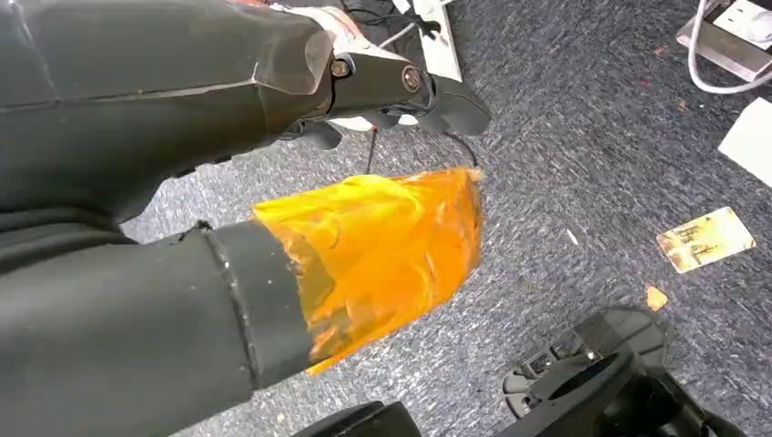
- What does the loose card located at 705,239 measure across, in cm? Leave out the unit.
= 5.4
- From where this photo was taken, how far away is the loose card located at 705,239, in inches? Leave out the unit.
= 18.0
